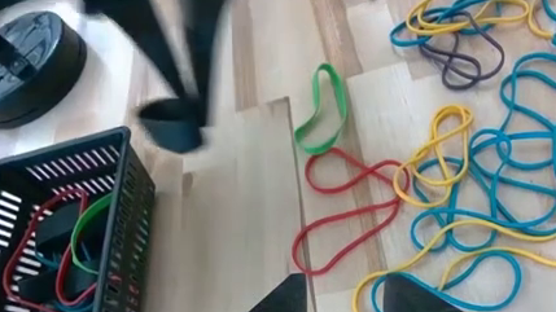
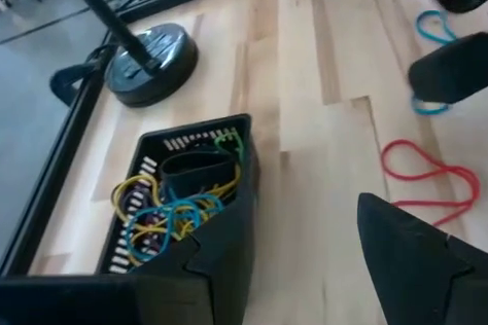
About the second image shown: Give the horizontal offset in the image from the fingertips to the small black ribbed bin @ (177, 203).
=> 8.5 cm to the left
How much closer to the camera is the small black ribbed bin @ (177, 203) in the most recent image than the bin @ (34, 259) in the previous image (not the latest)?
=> 4.6 cm
